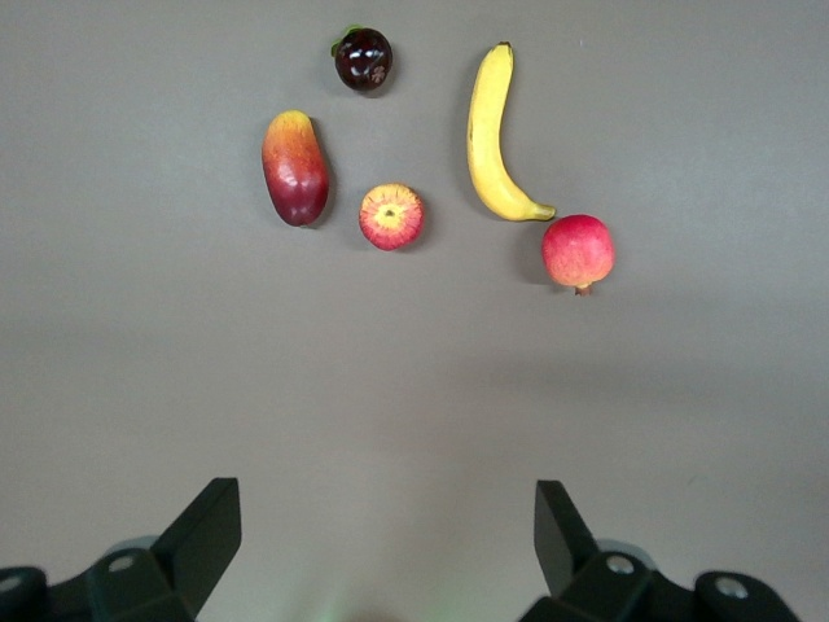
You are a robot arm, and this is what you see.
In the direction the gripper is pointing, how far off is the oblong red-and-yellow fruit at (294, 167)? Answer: 38.0 cm
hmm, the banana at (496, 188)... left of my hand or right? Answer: right
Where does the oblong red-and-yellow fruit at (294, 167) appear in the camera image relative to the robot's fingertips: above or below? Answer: above
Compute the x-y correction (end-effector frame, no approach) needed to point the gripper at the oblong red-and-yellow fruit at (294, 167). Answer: left: 12.1 cm, up: 18.6 cm
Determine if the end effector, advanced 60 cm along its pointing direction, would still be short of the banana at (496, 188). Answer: no
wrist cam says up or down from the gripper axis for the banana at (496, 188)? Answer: up
